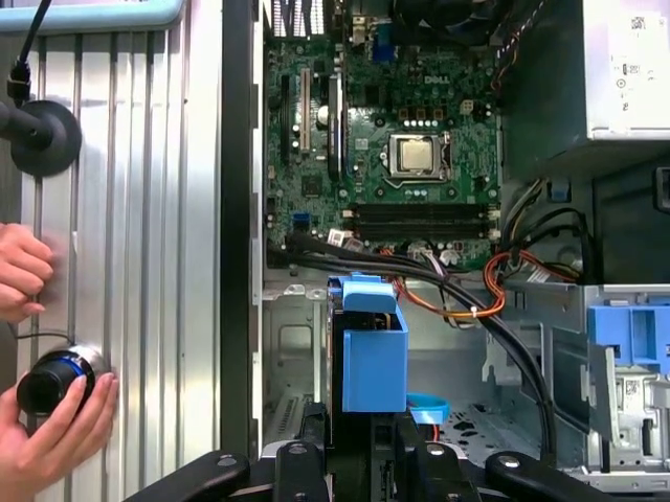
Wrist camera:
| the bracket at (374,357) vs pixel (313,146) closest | bracket at (374,357) |
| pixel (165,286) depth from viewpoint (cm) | 44.4 |
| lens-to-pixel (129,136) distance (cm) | 44.9 |
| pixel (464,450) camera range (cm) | 34.3 |
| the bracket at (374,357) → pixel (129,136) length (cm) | 43.3 |
